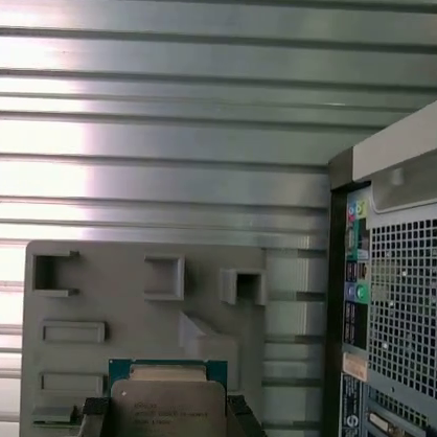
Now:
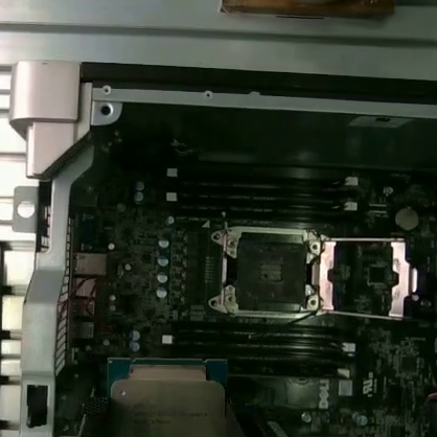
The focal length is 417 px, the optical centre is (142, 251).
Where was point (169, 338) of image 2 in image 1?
out of view
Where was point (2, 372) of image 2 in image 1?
[272, 374]
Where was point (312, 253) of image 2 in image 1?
out of view
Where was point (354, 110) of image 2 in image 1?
out of view
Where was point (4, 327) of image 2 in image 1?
[269, 331]
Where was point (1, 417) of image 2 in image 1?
[271, 417]
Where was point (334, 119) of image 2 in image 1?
out of view
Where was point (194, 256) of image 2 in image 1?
out of view
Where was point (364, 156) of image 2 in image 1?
out of view
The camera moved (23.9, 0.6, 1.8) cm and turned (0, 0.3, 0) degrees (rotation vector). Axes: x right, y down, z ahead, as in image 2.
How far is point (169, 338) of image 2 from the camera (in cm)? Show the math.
Same point in image 1: out of view, so can't triangulate
Depth by eye ≈ 32.9 cm
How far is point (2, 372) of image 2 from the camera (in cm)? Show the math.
Same point in image 1: (272, 374)
Lens distortion: small
With the camera's turn undone = (272, 374) rotated by (0, -0.3, 0) degrees = (270, 374)
Disparity in x = 270 - 2 = 268 px
Pixels from centre = 270 - 142 = 128 px
Depth = (focal length × move right - pixels from centre × move ahead) / disparity = (417 × 23.9 - 128 × 1.8) / 268 = (9966.3 - 230.4) / 268 = 9735.9 / 268 = 36.3 cm
